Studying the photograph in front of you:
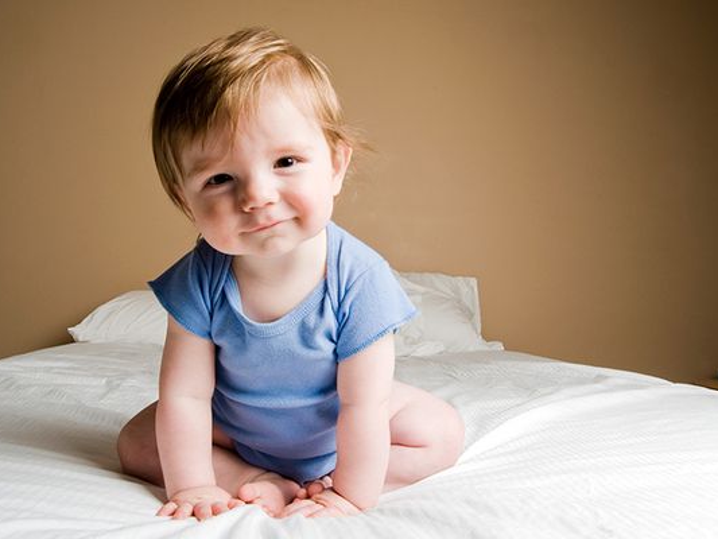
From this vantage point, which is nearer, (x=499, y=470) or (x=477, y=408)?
(x=499, y=470)

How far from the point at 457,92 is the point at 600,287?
101cm

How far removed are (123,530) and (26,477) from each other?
0.21 metres

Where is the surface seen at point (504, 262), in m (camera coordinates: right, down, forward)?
(0.60, -0.03, 3.41)

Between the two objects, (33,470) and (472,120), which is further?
(472,120)

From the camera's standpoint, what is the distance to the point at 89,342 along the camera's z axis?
8.70ft

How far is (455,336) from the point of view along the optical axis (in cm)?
277

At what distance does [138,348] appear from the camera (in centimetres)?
250

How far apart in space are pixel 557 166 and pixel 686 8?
0.93 meters

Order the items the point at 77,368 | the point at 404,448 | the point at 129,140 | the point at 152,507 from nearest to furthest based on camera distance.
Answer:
1. the point at 152,507
2. the point at 404,448
3. the point at 77,368
4. the point at 129,140

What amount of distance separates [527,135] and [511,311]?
0.73 meters

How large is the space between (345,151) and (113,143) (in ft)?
7.73

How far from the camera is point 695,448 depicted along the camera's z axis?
1.16m

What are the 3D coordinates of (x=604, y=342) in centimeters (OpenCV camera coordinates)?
(103, 31, 347)

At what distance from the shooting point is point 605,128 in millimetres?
3471

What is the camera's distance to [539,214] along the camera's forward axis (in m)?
3.42

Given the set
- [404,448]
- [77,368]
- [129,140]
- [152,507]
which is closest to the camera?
[152,507]

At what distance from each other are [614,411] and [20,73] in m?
2.63

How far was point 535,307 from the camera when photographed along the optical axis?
11.3 ft

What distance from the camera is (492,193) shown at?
3382 mm

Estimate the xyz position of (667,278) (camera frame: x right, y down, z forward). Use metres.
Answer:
(1.32, 0.04, 3.53)

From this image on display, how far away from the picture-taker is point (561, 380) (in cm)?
182

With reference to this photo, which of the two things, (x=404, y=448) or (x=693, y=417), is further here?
(x=693, y=417)
